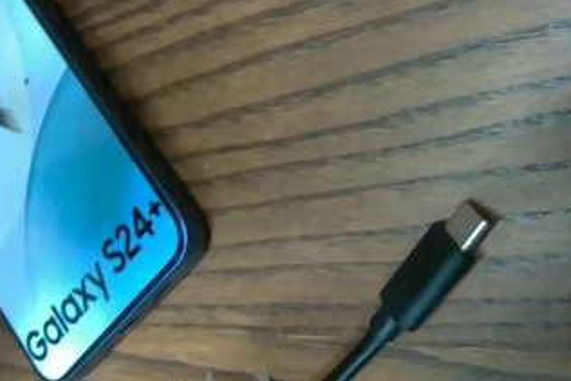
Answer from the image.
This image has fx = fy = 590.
[INFO] required jaw opening for the connector at x=430, y=271: 11 mm.
[INFO] true length of the connector at x=430, y=271: 28 mm.
[INFO] camera proximity the connector at x=430, y=271 vs the phone: The connector.
